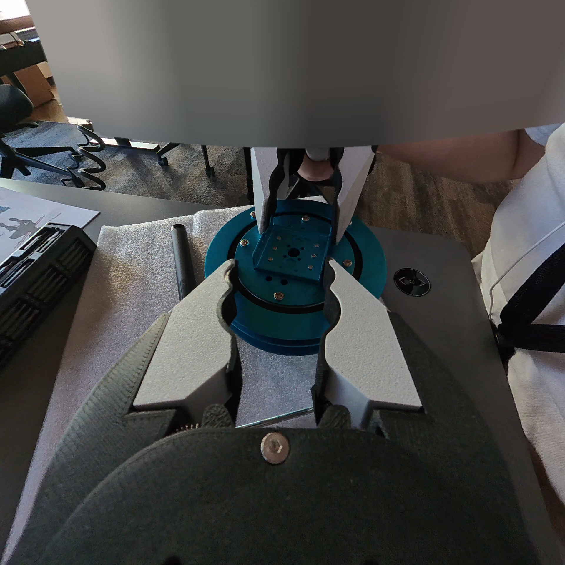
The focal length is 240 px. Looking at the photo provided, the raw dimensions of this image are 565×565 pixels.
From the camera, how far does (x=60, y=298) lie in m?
0.233

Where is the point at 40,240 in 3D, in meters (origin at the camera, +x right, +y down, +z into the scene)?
(-0.232, -0.040, 0.227)

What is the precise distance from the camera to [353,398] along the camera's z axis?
6.5 centimetres

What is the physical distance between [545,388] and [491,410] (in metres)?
0.036

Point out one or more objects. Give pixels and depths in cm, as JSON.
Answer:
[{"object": "black driver handle", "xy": [183, 266], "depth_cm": 23.1}, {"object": "square blue bracket", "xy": [290, 253], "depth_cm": 16.3}, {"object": "black bit case", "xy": [36, 281], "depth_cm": 21.1}]

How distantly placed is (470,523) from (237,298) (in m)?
0.120

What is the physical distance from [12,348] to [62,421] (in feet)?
0.285

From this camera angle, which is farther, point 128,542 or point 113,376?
point 113,376

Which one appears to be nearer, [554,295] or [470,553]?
[470,553]

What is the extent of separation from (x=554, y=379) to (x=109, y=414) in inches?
9.65

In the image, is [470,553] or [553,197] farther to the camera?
[553,197]

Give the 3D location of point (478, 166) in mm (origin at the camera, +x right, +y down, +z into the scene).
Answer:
(236, -139, 284)

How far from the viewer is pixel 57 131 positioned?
2017mm

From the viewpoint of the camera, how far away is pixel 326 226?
179 mm

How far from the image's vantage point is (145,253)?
264 millimetres

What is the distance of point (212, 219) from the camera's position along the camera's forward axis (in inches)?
11.48

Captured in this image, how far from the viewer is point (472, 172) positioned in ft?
0.955

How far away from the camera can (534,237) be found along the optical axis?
18.2 centimetres
